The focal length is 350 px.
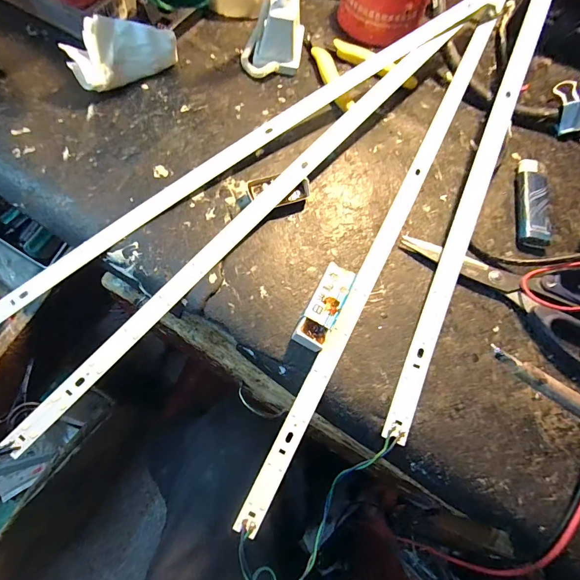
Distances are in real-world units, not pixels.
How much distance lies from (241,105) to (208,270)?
170mm

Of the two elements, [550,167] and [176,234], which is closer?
[176,234]

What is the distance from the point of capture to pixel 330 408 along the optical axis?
0.797 feet

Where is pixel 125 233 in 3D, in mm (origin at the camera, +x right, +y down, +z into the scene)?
(-132, -44, 263)

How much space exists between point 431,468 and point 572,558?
0.305ft

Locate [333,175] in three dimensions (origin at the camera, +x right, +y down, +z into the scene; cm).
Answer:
(3.5, -9.7, 30.6)

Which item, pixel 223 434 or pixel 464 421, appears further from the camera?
pixel 223 434

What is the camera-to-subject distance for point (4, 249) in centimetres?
33.9

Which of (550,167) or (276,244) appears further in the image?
(550,167)

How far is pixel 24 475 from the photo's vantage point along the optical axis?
2.153 feet

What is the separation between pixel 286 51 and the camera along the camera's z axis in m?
0.335

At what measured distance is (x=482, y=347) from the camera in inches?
10.46

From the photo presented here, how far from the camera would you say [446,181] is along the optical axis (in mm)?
322

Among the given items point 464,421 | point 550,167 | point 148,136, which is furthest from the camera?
point 550,167

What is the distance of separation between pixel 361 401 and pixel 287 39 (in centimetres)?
32.2

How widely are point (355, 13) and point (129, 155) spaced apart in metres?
0.274

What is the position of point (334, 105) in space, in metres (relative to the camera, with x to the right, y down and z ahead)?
(0.039, -0.170, 0.335)

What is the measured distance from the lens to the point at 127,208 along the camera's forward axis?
0.894 feet

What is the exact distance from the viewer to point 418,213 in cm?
30.7

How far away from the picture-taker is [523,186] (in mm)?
318

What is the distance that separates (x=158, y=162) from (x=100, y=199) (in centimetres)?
5.8

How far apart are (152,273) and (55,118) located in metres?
0.182

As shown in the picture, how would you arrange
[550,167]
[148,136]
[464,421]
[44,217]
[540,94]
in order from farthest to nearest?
[540,94]
[550,167]
[148,136]
[44,217]
[464,421]
